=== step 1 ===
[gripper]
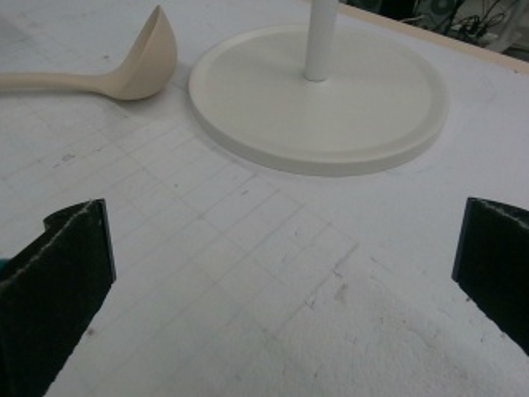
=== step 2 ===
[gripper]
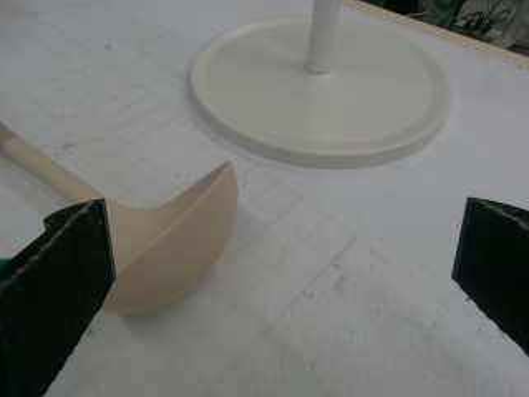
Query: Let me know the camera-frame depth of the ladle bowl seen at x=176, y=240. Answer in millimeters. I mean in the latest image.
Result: 131 millimeters
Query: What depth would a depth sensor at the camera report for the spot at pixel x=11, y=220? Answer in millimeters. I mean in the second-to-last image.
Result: 201 millimeters
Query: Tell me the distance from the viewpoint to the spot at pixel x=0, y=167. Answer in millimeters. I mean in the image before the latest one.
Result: 231 millimeters
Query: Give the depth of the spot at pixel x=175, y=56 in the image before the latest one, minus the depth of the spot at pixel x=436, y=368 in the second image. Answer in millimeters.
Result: 122 millimeters
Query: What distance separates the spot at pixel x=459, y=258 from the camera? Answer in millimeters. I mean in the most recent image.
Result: 94 millimeters
